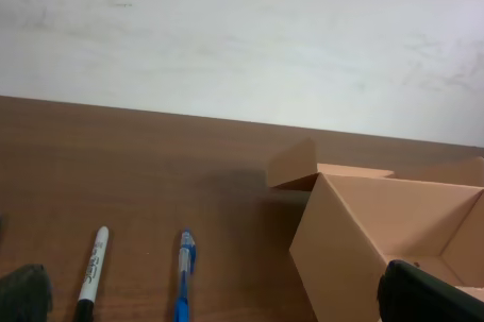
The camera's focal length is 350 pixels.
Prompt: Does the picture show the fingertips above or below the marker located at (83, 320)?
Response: above

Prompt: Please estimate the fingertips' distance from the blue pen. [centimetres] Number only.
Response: 24.6

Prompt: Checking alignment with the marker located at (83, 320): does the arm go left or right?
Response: left

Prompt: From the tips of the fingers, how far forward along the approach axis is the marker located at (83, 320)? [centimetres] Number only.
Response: 10.2

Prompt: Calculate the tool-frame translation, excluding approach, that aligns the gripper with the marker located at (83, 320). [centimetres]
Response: left 9.8; down 14.5

